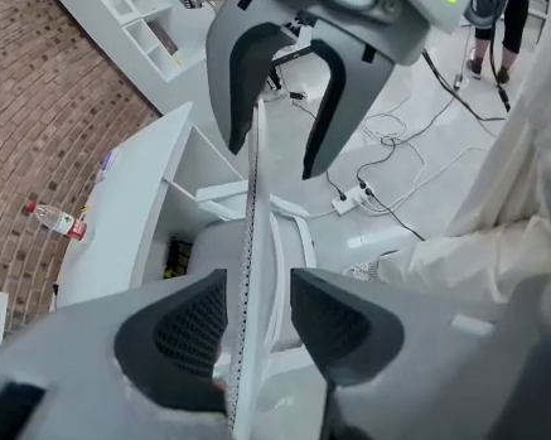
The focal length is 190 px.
Where along the depth axis is the point near (222, 192), counting from the camera?
Answer: around 0.641 m
At what distance from the camera does the spot at (300, 143) appear?
Answer: around 1.290 m
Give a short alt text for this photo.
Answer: Grey and black robot grippers hold a long white strip above a white floor with scattered cables.
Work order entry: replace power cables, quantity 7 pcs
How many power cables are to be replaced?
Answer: The work order calls for replacing 7 pcs.
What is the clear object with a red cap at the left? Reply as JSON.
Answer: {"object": "plastic bottle"}
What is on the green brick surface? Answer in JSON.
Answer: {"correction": "The brick surface is reddish-brown, not green.", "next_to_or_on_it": "a bottle, seen against the bricks"}
